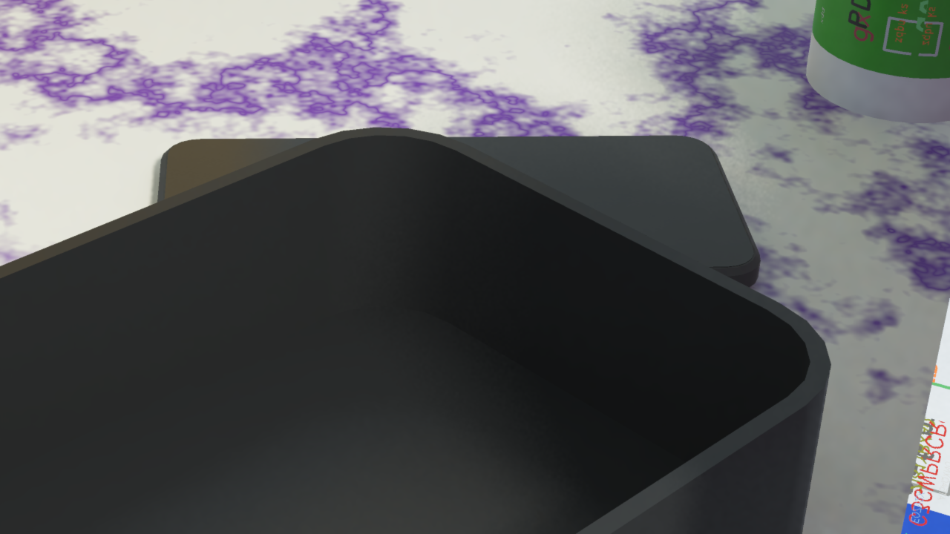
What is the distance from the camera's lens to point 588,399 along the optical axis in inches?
17.44

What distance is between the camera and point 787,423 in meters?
0.36

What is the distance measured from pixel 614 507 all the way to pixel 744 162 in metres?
0.17

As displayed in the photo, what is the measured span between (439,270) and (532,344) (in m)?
0.03

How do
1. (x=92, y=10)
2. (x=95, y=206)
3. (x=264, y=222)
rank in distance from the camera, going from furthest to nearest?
(x=92, y=10)
(x=95, y=206)
(x=264, y=222)

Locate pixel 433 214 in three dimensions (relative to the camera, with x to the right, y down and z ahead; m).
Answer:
(-0.010, -0.013, 0.458)

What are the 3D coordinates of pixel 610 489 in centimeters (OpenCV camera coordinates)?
(3.0, 4.9, 41.7)

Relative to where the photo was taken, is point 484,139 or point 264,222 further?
point 484,139

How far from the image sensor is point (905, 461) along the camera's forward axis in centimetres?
43.6

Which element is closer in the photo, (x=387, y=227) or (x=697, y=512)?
(x=697, y=512)

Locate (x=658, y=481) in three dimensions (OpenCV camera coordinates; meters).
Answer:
(0.033, 0.038, 0.342)

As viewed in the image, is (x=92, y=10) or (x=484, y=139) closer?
(x=484, y=139)

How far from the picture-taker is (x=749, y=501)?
0.36m

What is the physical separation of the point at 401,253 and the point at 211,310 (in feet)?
0.17

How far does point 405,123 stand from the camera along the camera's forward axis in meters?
0.57

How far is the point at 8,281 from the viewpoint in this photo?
15.43 inches

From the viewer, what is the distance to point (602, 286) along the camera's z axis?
0.43 metres

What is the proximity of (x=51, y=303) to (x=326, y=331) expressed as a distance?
8.2cm

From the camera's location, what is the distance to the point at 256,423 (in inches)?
17.01

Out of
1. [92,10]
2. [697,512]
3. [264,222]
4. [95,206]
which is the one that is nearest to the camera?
[697,512]

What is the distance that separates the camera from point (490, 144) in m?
0.54

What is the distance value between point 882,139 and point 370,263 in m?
0.18

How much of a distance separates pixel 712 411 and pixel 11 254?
0.630ft
